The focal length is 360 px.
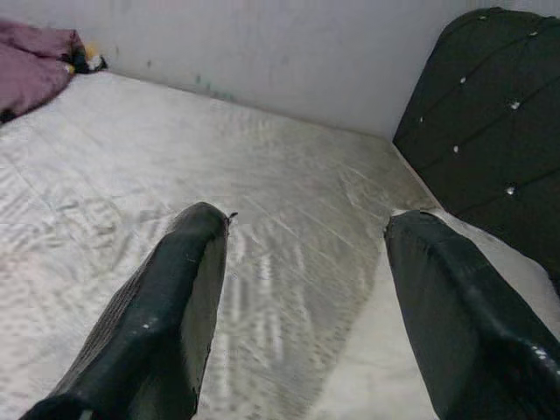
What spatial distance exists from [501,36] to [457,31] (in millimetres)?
229

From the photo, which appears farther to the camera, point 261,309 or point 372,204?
point 372,204

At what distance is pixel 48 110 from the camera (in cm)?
95.6

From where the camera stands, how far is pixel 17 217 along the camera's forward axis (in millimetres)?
619

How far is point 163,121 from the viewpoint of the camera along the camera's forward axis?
42.65 inches

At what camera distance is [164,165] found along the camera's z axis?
2.884 feet

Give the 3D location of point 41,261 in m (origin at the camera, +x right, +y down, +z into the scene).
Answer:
(-0.376, 0.086, 0.557)

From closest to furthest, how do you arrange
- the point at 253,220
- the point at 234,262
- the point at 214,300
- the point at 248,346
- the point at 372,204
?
the point at 214,300 → the point at 248,346 → the point at 234,262 → the point at 253,220 → the point at 372,204

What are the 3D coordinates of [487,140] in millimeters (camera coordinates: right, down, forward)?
(566, -181, 969)

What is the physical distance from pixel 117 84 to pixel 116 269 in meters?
0.890

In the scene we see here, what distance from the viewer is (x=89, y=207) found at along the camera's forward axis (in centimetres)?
68.5

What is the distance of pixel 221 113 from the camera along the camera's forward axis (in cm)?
126.8

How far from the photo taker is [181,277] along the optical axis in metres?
0.064

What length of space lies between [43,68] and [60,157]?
0.484 metres

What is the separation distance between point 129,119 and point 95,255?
1.864ft

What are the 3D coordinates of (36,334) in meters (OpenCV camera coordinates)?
(-0.319, 0.167, 0.463)

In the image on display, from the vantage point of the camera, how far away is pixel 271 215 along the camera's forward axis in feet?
2.707

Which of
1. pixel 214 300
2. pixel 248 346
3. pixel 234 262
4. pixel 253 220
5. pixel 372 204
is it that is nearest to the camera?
pixel 214 300

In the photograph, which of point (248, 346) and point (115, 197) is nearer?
point (248, 346)

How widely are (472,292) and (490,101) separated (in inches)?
43.82

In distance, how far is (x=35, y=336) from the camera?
0.460 m

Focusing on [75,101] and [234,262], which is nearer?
[234,262]

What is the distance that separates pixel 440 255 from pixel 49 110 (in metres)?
1.135
